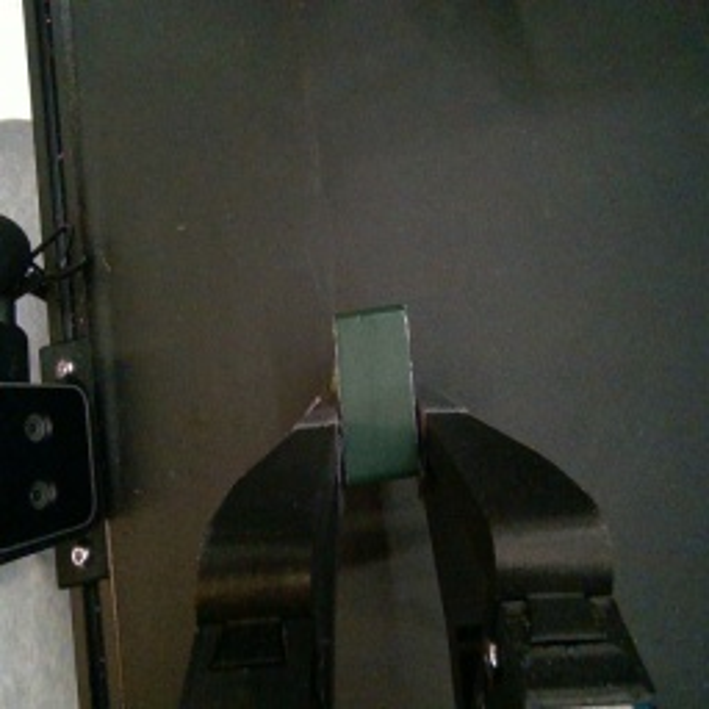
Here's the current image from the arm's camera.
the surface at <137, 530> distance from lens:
0.172 m
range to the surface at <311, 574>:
0.071 m
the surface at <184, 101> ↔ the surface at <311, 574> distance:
0.184 m
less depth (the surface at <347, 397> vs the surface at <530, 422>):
The surface at <347, 397>
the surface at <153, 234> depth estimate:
0.188 m
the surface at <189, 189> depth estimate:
0.191 m
